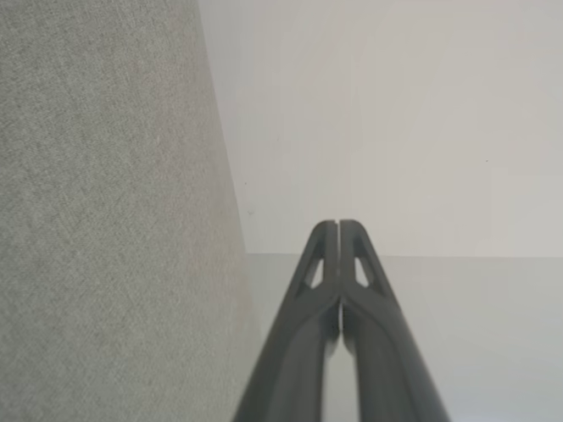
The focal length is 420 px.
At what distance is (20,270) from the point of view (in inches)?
7.03

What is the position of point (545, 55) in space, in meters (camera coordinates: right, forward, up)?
(0.337, 0.466, 0.198)

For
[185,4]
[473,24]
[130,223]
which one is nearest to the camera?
[130,223]

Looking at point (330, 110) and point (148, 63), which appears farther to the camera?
point (330, 110)

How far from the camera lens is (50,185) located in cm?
18.8

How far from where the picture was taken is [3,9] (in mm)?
156

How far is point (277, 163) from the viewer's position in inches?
27.55

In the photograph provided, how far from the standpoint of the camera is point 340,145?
0.642 m

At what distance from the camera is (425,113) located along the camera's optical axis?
0.566 m

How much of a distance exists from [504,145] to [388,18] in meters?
0.252

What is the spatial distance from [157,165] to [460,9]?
0.418 meters

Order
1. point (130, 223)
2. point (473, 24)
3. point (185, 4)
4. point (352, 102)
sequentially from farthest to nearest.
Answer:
point (352, 102) > point (473, 24) > point (185, 4) > point (130, 223)

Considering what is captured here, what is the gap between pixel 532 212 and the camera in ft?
2.009

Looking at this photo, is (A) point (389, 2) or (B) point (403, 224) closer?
(A) point (389, 2)

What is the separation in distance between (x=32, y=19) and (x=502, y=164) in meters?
0.596

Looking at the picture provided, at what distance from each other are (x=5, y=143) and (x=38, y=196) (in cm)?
2.7

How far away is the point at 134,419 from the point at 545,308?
769 mm

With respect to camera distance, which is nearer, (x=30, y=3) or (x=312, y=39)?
(x=30, y=3)

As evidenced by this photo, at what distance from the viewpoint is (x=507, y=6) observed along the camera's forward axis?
1.456 feet

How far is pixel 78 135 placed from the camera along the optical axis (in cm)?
20.2

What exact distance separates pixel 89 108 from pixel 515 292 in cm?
78.5

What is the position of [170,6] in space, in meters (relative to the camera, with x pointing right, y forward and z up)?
(-0.078, 0.288, 0.145)

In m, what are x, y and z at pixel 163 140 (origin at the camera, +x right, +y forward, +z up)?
(-0.077, 0.282, 0.048)
